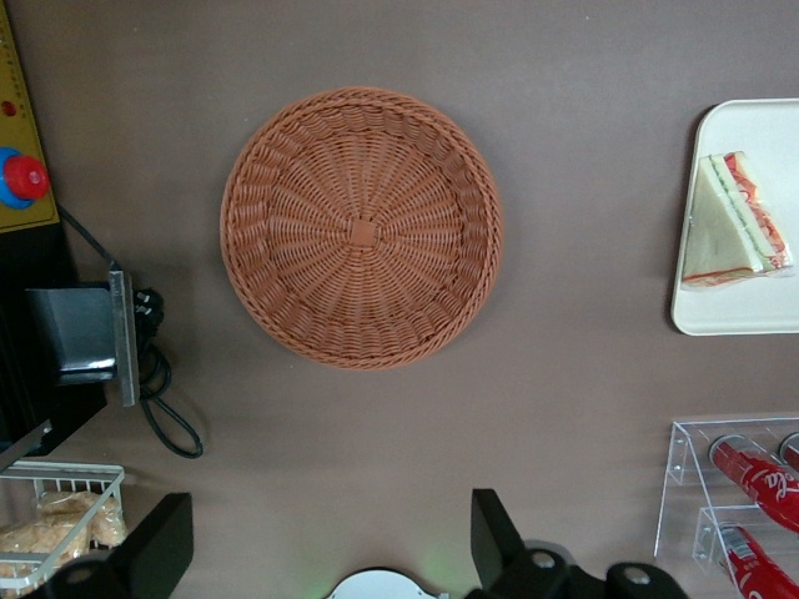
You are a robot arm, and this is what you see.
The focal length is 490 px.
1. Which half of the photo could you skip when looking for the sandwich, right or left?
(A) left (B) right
A
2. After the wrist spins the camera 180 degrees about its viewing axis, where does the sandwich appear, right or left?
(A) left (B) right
A
